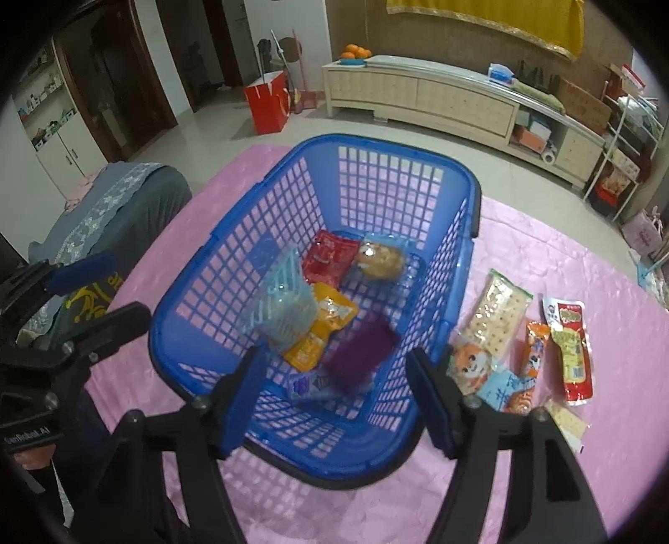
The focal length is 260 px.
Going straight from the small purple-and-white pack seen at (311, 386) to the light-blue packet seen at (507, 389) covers 6.8 inches.
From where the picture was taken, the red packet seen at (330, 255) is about 11.6 inches away.
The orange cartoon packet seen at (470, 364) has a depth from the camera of 7.2 inches.
